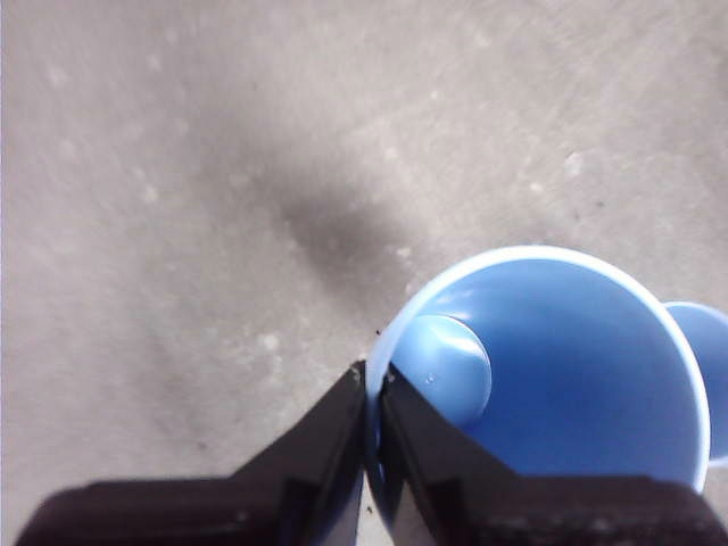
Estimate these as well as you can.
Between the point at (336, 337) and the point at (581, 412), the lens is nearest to the point at (581, 412).
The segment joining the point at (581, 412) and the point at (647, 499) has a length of 12 centimeters.
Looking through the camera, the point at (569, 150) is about 45 centimeters away.
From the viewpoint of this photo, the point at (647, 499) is 5 centimeters away.
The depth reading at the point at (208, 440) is 36 centimeters.
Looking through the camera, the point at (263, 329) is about 39 centimeters away.
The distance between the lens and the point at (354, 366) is 13 centimeters.
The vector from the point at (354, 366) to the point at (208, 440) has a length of 28 centimeters.
